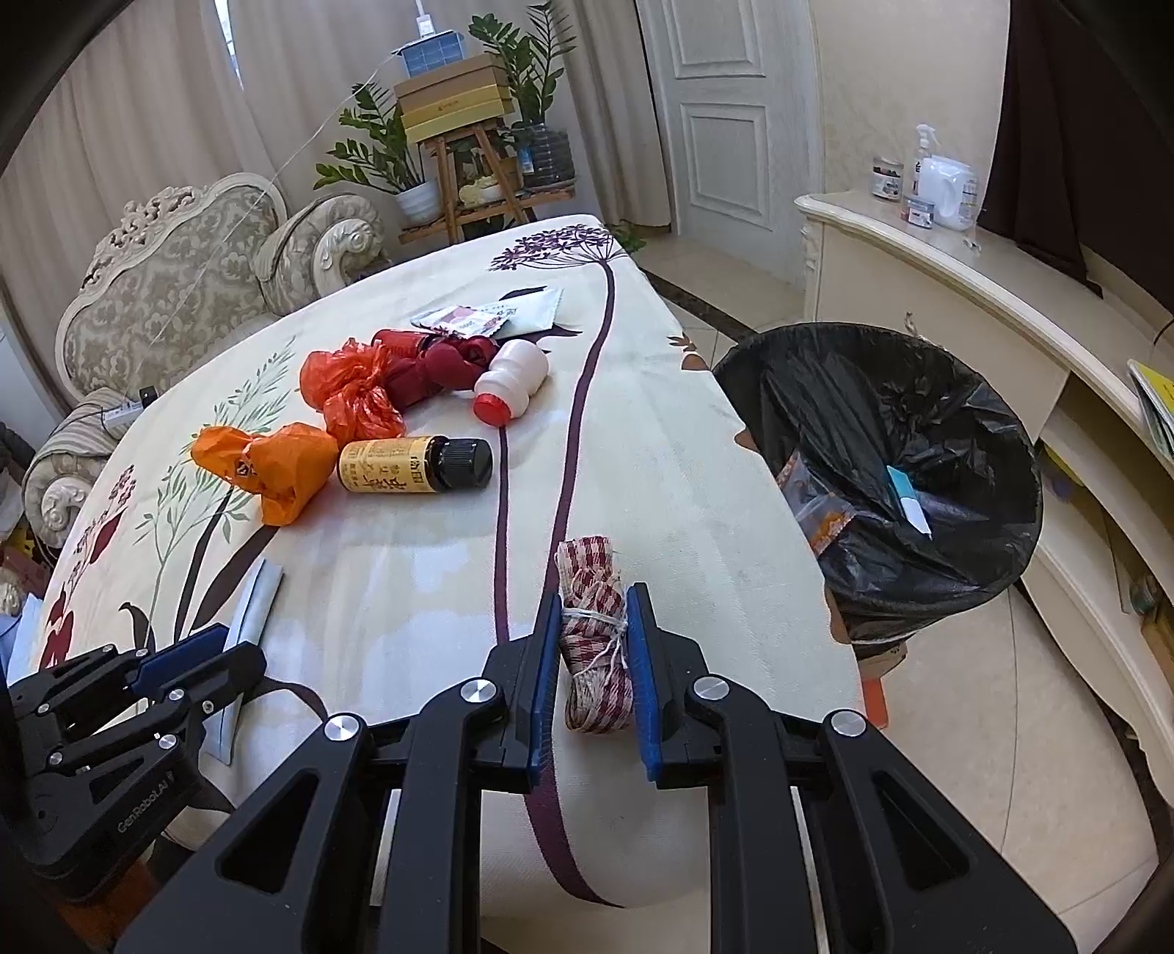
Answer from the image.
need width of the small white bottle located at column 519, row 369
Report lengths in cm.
roughly 2.3 centimetres
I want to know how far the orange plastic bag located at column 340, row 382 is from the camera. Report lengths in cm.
roughly 20.1 centimetres
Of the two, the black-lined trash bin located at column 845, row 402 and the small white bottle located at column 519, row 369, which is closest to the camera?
the small white bottle
